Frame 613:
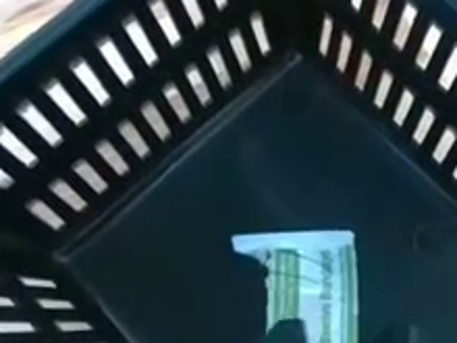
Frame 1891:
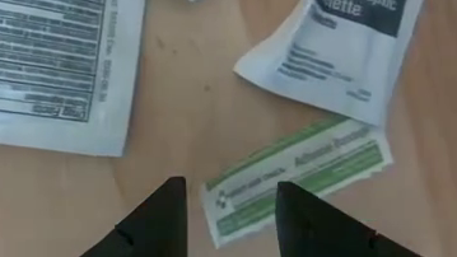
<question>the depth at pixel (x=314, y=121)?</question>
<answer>12.2 centimeters</answer>
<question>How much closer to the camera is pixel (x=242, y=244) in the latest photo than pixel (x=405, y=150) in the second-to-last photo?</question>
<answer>5.0 centimeters</answer>
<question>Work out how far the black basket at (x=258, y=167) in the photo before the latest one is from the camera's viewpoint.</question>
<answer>17.5 centimeters</answer>
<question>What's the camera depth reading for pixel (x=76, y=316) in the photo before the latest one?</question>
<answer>16.0 centimeters</answer>
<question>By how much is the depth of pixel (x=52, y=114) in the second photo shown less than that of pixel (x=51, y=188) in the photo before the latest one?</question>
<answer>6.1 centimeters</answer>
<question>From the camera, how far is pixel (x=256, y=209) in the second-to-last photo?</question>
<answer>17.2 centimeters</answer>
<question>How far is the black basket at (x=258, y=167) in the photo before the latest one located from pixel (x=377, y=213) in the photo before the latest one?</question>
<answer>3.3 centimeters</answer>
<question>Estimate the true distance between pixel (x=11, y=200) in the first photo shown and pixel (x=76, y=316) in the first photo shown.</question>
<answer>3.0 centimeters</answer>
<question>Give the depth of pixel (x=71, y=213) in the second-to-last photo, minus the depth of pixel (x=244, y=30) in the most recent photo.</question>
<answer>5.8 centimeters</answer>
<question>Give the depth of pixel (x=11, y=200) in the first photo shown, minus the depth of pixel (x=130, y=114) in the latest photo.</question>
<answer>4.8 centimeters</answer>
